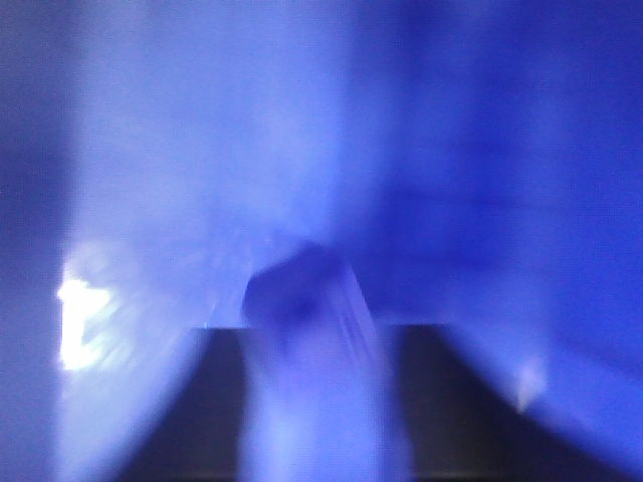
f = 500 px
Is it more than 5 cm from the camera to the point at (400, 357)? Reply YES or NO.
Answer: YES.
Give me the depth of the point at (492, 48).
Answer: 9.1 in.
